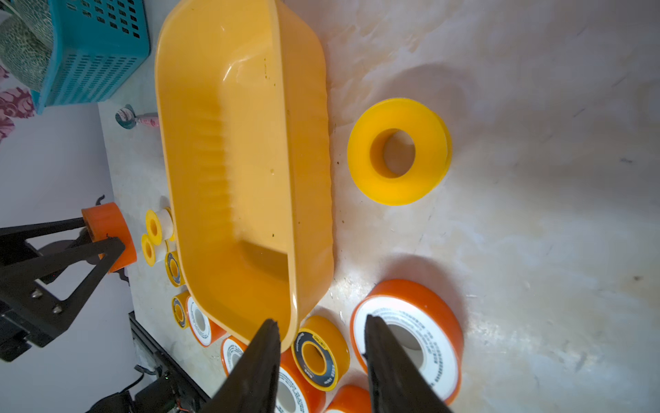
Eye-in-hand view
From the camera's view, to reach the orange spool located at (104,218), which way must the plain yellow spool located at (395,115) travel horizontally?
Left

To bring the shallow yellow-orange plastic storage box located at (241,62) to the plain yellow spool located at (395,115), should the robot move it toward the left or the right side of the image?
Right

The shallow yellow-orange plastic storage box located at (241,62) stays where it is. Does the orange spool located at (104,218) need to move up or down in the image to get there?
Up

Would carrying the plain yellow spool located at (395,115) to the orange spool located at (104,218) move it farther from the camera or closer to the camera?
Farther

